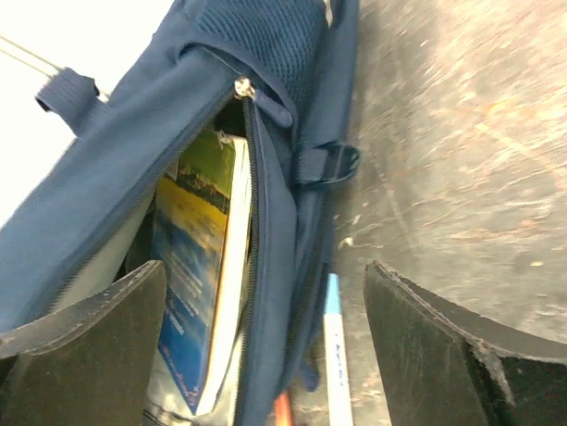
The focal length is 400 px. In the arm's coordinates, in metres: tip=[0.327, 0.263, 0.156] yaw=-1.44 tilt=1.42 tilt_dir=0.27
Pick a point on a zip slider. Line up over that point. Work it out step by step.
Zip slider: pixel (272, 108)
Going straight down, the gripper lands at: (425, 330)
Error right in the picture ~ -0.021 m
Error up in the picture ~ 0.113 m
Picture right, in the arm's axes = (cos(yaw), sin(yaw)) = (cos(-1.44), sin(-1.44)) = (0.130, -0.991)
Picture up, in the arm's axes = (-sin(yaw), cos(yaw)) = (0.991, 0.130)
Move = error right * picture right + error up * picture up = -0.021 * (0.130, -0.991) + 0.113 * (0.991, 0.130) = (0.109, 0.036) m
Target = tip + move = (0.327, 0.263) + (0.109, 0.036) = (0.436, 0.299) m
Distance to move = sqrt(0.109**2 + 0.036**2) = 0.115 m
Already lined up (within 0.02 m)? 0.115 >= 0.02, so no
